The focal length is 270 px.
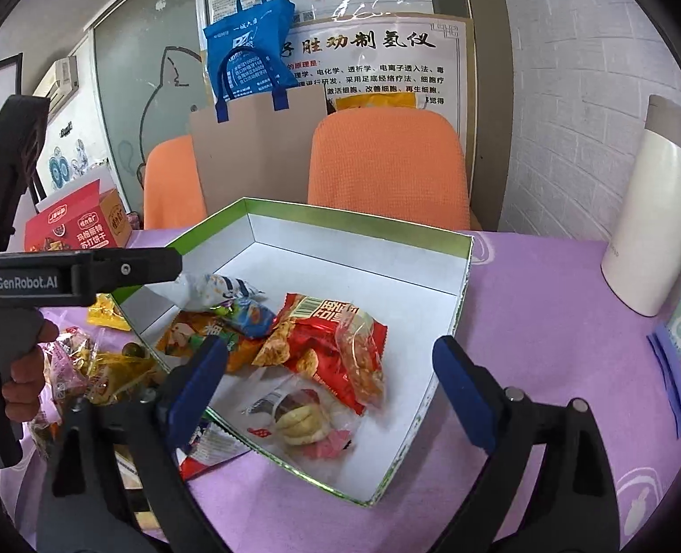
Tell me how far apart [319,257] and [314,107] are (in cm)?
50.0

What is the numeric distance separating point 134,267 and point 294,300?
149 millimetres

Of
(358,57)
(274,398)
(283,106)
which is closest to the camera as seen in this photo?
(274,398)

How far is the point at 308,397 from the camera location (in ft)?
0.49

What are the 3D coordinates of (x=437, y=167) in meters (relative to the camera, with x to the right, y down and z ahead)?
(0.215, -0.235, 0.532)

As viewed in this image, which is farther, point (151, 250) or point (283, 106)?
point (283, 106)

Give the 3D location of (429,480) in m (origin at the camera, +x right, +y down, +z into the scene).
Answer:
(0.056, 0.127, 0.126)

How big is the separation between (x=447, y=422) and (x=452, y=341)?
94 millimetres

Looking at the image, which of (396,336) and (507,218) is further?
(507,218)

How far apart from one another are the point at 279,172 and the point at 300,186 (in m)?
0.07

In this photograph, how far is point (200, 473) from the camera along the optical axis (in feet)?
0.43

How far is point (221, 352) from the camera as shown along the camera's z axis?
9.7 cm

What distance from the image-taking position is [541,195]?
0.57 m

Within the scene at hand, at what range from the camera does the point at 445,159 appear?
0.52m

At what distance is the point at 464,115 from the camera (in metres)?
0.72

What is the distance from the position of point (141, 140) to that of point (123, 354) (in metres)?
1.36

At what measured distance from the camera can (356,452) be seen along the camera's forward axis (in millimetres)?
148

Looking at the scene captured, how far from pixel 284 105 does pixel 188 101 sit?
62.9 centimetres

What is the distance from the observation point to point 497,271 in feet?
0.89

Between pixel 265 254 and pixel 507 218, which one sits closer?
pixel 265 254

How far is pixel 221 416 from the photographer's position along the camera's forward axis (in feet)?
0.55

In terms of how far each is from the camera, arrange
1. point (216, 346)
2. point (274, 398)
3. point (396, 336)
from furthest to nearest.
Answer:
point (396, 336) → point (274, 398) → point (216, 346)

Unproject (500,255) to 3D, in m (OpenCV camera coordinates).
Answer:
(0.200, -0.023, 0.294)
